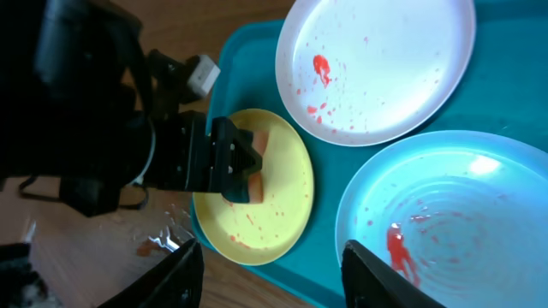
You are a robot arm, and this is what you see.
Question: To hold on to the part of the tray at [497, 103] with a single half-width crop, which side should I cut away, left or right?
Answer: Left.

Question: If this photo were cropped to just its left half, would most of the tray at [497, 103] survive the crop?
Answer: No.

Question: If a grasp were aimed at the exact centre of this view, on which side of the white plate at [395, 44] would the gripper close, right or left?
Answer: Left.

